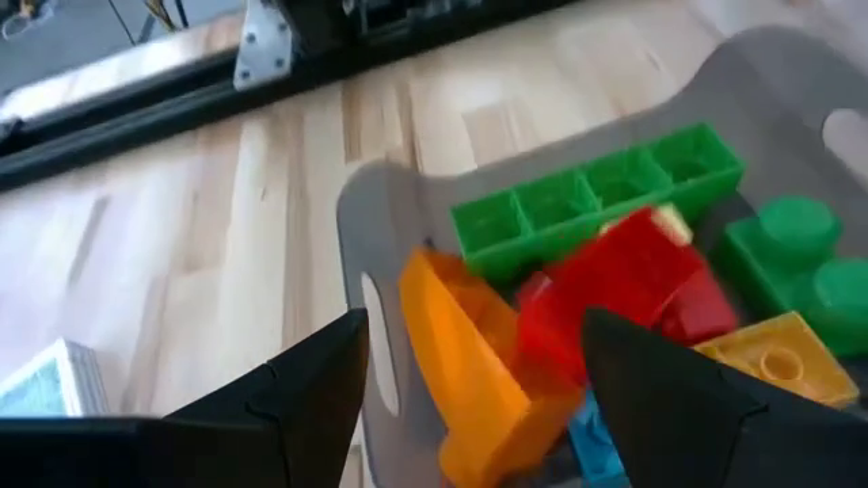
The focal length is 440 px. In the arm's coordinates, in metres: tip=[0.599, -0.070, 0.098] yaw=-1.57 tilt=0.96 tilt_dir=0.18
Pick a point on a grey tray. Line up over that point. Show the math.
Grey tray: at (356, 216)
Going straight down, the gripper lands at: (502, 379)
Gap right in the picture ≈ -0.051 m
Gap up in the picture ≈ 0.063 m
Picture right, in the arm's axes = (cos(yaw), sin(yaw)) = (cos(-1.57), sin(-1.57)) = (0.001, -1.000)
Picture up, in the arm's axes = (-sin(yaw), cos(yaw)) = (1.000, 0.001)
Move = gap right × picture right + gap up × picture up = -0.051 × (0.001, -1.000) + 0.063 × (1.000, 0.001) = (0.063, 0.051) m
Goal = tip + move = (0.599, -0.070) + (0.063, 0.051) = (0.662, -0.019) m
Distance to move = √(0.063² + 0.051²) = 0.081 m
Already lined up (within 0.02 m)? 0.081 ≥ 0.02, so no
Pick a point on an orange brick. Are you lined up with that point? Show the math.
Orange brick: at (467, 359)
Going straight down, the gripper lands at: (502, 379)
Gap right in the picture ≈ -0.013 m
Gap up in the picture ≈ 0.010 m
Picture right, in the arm's axes = (cos(yaw), sin(yaw)) = (cos(-1.57), sin(-1.57)) = (0.001, -1.000)
Picture up, in the arm's axes = (-sin(yaw), cos(yaw)) = (1.000, 0.001)
Move = gap right × picture right + gap up × picture up = -0.013 × (0.001, -1.000) + 0.010 × (1.000, 0.001) = (0.010, 0.013) m
Goal = tip + move = (0.599, -0.070) + (0.010, 0.013) = (0.609, -0.057) m
Distance to move = √(0.010² + 0.013²) = 0.016 m
Lined up (within 0.02 m)? 0.016 < 0.02, so yes
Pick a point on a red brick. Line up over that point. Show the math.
Red brick: at (631, 277)
Going straight down, the gripper lands at: (502, 379)
Gap right in the picture ≈ 0.048 m
Gap up in the picture ≈ 0.031 m
Picture right, in the arm's axes = (cos(yaw), sin(yaw)) = (cos(-1.57), sin(-1.57)) = (0.001, -1.000)
Picture up, in the arm's axes = (-sin(yaw), cos(yaw)) = (1.000, 0.001)
Move = gap right × picture right + gap up × picture up = 0.048 × (0.001, -1.000) + 0.031 × (1.000, 0.001) = (0.031, -0.048) m
Goal = tip + move = (0.599, -0.070) + (0.031, -0.048) = (0.630, -0.118) m
Distance to move = √(0.031² + (-0.048)²) = 0.057 m
Already lined up (within 0.02 m)? 0.057 ≥ 0.02, so no
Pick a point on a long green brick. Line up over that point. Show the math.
Long green brick: at (596, 197)
Going straight down, the gripper lands at: (502, 379)
Gap right in the picture ≈ 0.046 m
Gap up in the picture ≈ 0.082 m
Picture right, in the arm's axes = (cos(yaw), sin(yaw)) = (cos(-1.57), sin(-1.57)) = (0.001, -1.000)
Picture up, in the arm's axes = (-sin(yaw), cos(yaw)) = (1.000, 0.001)
Move = gap right × picture right + gap up × picture up = 0.046 × (0.001, -1.000) + 0.082 × (1.000, 0.001) = (0.082, -0.046) m
Goal = tip + move = (0.599, -0.070) + (0.082, -0.046) = (0.681, -0.116) m
Distance to move = √(0.082² + (-0.046)²) = 0.094 m
Already lined up (within 0.02 m)? 0.094 ≥ 0.02, so no
